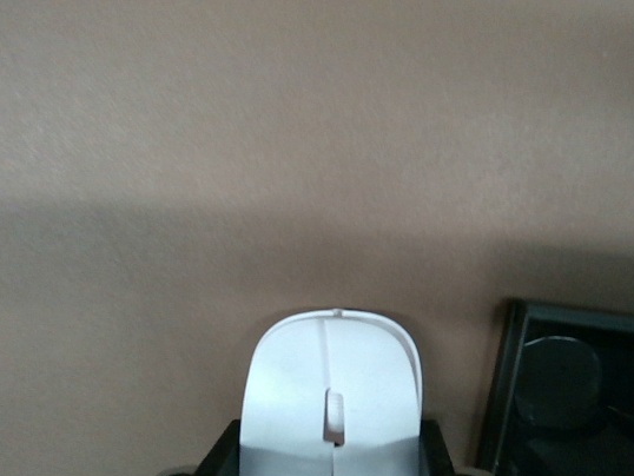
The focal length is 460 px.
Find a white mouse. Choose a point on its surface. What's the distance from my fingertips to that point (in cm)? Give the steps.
Where the fingertips would meet: at (333, 460), depth: about 16.4 cm
White mouse: at (330, 421), depth: about 14.0 cm
Forward = object depth - fingertip depth = 14.0 - 16.4 = -2.4 cm
Right of the fingertips: about 0.1 cm
Down from the fingertips: about -2.1 cm
Distance = sqrt(forward^2 + right^2 + down^2) = sqrt((-2.4)^2 + 0.1^2 + (-2.1)^2) = 3.2 cm
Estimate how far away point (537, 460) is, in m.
0.144
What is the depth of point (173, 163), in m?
0.141
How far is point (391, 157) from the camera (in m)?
0.144
